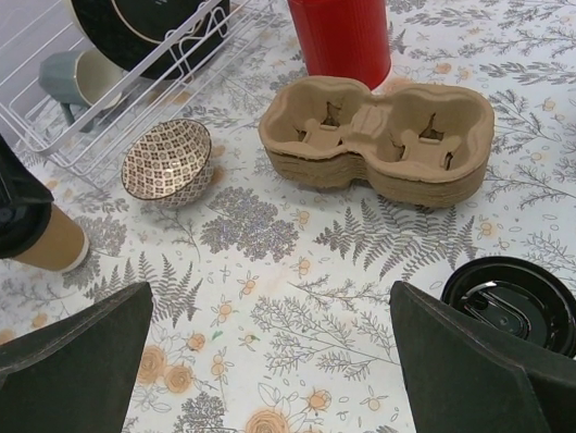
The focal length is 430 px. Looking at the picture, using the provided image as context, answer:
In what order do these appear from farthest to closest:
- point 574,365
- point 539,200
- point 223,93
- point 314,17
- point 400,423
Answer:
point 223,93, point 314,17, point 539,200, point 400,423, point 574,365

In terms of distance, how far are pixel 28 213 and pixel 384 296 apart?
0.36 meters

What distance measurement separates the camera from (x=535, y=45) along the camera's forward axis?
50.6 cm

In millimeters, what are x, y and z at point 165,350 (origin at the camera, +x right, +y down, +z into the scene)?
(-127, 140, 433)

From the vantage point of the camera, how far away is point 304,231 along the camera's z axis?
0.46 m

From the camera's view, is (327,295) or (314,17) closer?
(327,295)

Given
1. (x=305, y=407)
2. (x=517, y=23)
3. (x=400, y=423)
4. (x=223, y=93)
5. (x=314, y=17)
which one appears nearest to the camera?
(x=400, y=423)

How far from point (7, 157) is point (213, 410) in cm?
31.0

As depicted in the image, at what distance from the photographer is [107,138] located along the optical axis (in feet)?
2.12

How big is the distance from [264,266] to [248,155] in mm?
161

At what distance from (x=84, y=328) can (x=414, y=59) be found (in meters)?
0.55

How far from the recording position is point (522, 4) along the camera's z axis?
0.55 m

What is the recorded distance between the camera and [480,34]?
539 mm

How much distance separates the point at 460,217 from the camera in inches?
16.58

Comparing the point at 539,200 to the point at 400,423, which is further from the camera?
the point at 539,200

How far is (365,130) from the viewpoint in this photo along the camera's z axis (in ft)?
1.31

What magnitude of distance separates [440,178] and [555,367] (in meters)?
0.29

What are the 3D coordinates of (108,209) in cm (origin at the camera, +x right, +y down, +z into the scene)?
(-24.2, -0.9, 56.6)

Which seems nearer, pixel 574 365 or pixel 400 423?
pixel 574 365

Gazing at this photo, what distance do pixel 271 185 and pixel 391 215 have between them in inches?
5.78

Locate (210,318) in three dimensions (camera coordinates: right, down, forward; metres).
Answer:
(-0.081, 0.106, 0.438)

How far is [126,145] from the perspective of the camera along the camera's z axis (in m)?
0.62

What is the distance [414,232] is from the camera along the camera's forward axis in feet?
1.40
